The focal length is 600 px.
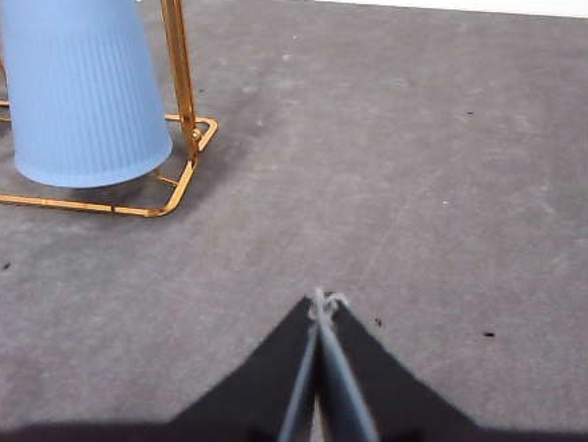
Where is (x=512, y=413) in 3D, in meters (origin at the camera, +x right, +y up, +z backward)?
(0.091, -0.080, -0.252)

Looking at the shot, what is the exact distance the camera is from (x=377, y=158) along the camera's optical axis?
16.56 inches

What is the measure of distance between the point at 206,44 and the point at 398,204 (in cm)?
31.6

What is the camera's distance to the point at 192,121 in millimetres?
396

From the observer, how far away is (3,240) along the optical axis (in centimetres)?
34.5

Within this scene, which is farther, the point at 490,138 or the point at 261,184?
the point at 490,138

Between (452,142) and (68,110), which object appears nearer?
(68,110)

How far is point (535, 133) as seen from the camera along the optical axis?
0.449 m

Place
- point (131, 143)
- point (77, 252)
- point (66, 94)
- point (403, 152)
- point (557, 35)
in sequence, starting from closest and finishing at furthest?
point (66, 94) < point (131, 143) < point (77, 252) < point (403, 152) < point (557, 35)

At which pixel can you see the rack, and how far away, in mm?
[180, 24], 357 mm

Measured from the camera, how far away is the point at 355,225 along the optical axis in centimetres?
35.7

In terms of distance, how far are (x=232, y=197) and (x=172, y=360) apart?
131mm

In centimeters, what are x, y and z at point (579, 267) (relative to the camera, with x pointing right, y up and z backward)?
(15.6, -2.5, -32.5)

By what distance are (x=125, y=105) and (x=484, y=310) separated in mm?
207

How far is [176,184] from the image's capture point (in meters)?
0.388

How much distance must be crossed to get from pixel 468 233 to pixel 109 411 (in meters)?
0.213

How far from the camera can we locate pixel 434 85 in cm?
52.3

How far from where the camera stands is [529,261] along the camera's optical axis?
0.330m
